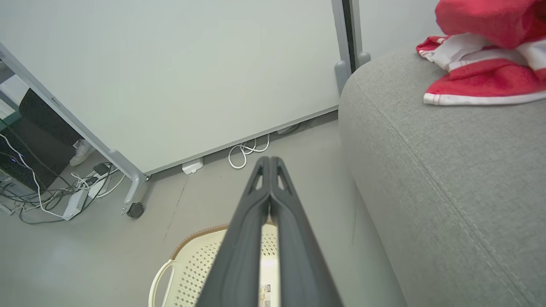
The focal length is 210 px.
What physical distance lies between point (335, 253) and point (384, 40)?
65.4 centimetres

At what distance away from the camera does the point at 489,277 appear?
0.145 metres

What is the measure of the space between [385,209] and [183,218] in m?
0.699

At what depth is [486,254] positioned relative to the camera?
15.0cm

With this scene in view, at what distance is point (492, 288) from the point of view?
0.463ft

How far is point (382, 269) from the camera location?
44.3 centimetres

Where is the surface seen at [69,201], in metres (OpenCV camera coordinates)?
(-1.157, 0.285, 1.156)

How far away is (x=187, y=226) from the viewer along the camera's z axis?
2.384ft

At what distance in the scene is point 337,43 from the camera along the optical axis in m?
0.650

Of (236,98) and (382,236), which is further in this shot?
(236,98)

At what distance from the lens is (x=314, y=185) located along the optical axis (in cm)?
66.5

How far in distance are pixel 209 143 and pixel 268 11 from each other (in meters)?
0.518

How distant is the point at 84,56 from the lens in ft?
2.018

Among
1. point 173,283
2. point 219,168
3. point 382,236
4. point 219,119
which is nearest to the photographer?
point 382,236

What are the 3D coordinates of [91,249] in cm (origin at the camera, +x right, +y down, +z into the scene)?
(-73.4, 39.9, 82.4)

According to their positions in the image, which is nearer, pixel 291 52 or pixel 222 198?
pixel 291 52

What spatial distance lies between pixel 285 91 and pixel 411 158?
56.5 centimetres

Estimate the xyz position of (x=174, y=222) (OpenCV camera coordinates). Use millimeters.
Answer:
(-355, 260, 765)

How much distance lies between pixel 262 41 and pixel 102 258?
3.170 ft

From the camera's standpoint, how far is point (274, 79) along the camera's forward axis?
710mm

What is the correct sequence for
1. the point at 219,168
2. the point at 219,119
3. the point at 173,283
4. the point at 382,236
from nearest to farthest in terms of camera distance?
the point at 382,236
the point at 173,283
the point at 219,119
the point at 219,168

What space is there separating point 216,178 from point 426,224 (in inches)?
29.63

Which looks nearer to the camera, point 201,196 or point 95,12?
point 95,12
